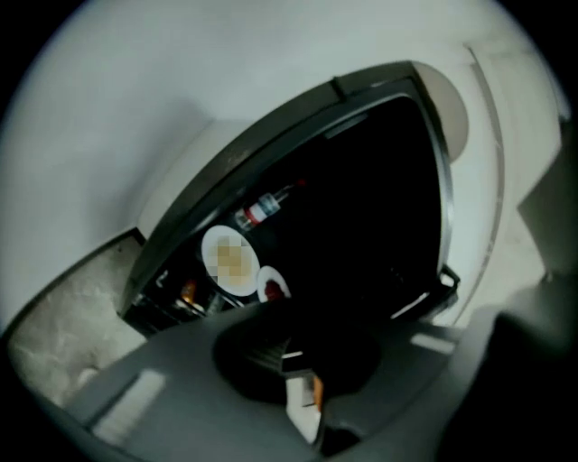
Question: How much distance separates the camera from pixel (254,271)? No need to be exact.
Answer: around 294 mm

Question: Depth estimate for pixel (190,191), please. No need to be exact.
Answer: around 102 mm

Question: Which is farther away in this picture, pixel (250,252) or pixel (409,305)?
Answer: pixel (250,252)

